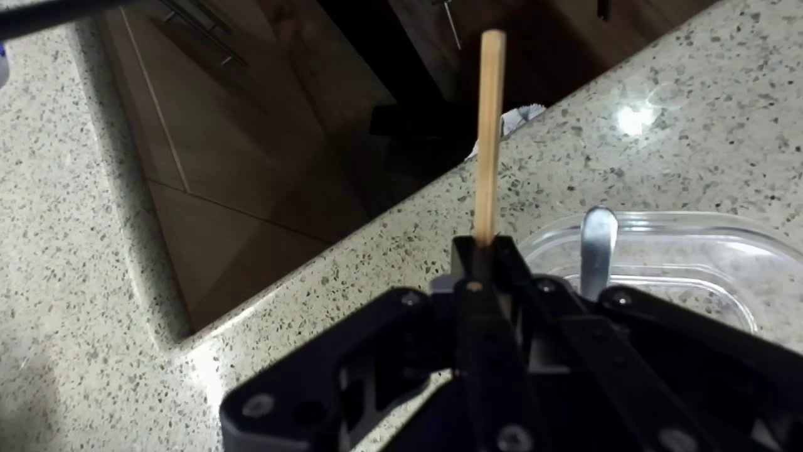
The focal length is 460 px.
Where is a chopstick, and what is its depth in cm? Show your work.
Position in the image: (489, 137)
Endpoints: (484, 245), (494, 29)
Size in pixels = √((494 − 484)² + (245 − 29)²) = 216 px
Actual size ≈ 7.1 cm
Distance = focal length × actual size / size in pixels = 460 × 7.1 / 216 = 15.1 cm
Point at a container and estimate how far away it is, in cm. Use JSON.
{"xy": [689, 220], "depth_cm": 23.6}
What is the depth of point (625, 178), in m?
0.25
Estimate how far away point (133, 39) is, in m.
0.58
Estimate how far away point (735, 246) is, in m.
0.23
